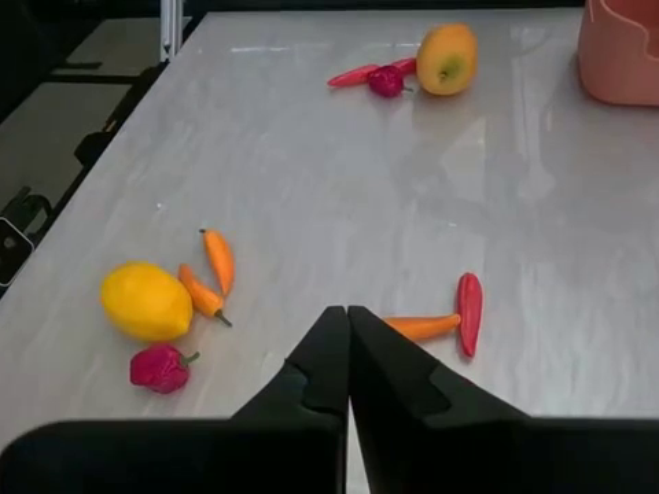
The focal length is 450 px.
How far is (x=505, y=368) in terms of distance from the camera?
274mm

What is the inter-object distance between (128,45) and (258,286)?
267.4 cm

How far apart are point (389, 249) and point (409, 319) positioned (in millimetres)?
64

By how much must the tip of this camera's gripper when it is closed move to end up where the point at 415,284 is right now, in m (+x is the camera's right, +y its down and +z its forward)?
(0.055, 0.007, 0.205)

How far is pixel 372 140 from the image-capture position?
409 mm

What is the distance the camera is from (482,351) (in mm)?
282

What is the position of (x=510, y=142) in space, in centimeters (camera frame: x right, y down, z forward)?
(15.5, -9.0, 39.4)

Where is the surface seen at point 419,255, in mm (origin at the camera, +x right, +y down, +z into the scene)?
(65, 7, 328)

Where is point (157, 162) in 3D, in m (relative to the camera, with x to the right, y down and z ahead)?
(-0.164, -0.080, 0.415)

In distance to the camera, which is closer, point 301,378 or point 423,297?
point 301,378

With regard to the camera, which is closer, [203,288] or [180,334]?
[180,334]

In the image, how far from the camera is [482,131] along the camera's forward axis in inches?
15.92

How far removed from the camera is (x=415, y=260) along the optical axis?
12.87 inches

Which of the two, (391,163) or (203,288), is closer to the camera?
(203,288)

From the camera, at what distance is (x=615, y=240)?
323 millimetres

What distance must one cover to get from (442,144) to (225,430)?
39.4 centimetres

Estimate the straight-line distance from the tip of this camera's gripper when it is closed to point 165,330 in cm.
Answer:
19.9

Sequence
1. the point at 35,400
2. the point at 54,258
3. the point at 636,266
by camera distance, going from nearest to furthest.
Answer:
1. the point at 35,400
2. the point at 636,266
3. the point at 54,258

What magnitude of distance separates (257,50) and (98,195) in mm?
260

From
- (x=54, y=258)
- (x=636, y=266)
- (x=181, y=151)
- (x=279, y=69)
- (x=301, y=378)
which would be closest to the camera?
(x=301, y=378)

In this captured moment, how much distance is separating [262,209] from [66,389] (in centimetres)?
19.3

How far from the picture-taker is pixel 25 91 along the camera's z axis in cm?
219.6

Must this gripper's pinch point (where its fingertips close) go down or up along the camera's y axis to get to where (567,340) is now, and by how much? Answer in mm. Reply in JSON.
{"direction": "down", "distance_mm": 39}

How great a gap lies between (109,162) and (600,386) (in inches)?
17.04

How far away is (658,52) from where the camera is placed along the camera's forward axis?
1.441 feet

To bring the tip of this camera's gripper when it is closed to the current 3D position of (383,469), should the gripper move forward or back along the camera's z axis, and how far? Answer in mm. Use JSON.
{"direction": "back", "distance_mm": 37}

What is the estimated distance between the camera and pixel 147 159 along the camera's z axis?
1.375ft
